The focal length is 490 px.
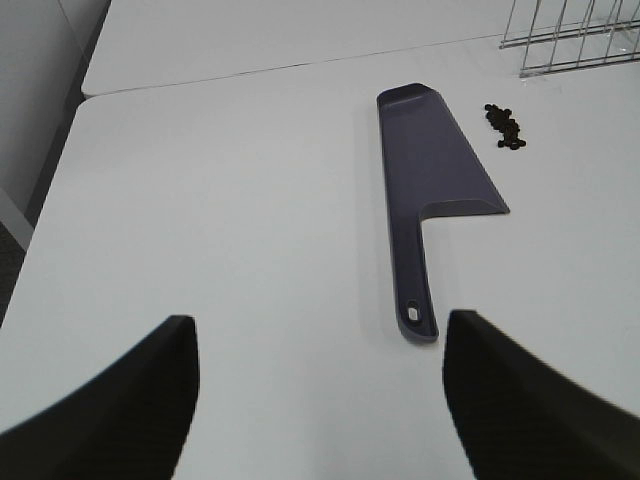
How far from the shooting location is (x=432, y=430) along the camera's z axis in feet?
1.109

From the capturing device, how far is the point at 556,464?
7.1cm

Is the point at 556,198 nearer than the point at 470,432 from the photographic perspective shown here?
No

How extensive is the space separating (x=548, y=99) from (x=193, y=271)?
427 millimetres

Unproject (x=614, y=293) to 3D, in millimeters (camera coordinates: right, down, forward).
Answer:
(234, 59, 394)

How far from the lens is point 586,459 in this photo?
0.208ft

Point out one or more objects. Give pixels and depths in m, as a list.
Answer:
- beans (502, 126): 0.534 m

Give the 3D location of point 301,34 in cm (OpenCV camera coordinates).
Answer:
(-2.3, -25.8, 69.5)

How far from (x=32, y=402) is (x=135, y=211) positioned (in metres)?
0.193

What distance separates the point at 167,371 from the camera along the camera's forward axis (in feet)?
0.321

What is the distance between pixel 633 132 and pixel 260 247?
1.305ft

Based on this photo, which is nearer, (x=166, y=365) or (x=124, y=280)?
(x=166, y=365)

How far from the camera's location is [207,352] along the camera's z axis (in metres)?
0.393

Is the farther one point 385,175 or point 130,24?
point 130,24

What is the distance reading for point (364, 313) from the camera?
40.2cm

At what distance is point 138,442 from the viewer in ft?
0.277

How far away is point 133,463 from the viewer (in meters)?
0.082

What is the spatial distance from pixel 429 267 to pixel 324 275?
9.1cm
